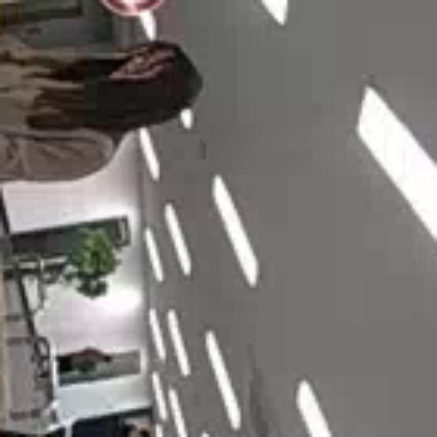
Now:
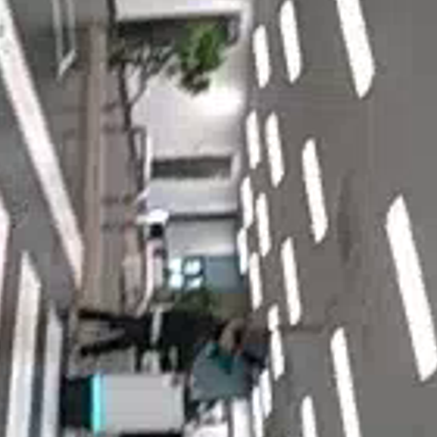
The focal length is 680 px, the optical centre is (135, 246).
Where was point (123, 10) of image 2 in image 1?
[16, 227]
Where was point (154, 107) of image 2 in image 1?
[56, 314]
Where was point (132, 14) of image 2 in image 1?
[26, 228]
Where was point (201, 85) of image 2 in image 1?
[99, 288]
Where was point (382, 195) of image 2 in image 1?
[288, 378]
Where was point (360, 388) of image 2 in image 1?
out of view
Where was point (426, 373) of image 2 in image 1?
out of view
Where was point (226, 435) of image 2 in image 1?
out of view
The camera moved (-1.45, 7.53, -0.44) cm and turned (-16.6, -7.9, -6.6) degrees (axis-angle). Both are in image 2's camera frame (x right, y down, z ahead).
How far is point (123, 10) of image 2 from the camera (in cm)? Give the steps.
Match in image 1: (16, 227)
Lens distortion: small
Without the rotation = (16, 227) rotated by (16.6, 7.9, 6.6) degrees = (122, 15)
Disparity in y = 15 - 10 = 5 px, too small to triangulate
Depth by eye ≈ 1035.5 cm
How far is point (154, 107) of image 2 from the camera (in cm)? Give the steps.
Match in image 1: (56, 314)
Lens distortion: small
Without the rotation = (56, 314) rotated by (16.6, 7.9, 6.6) degrees = (154, 111)
Disparity in y = 111 - 107 = 4 px, too small to triangulate
Depth by eye ≈ 1049.5 cm
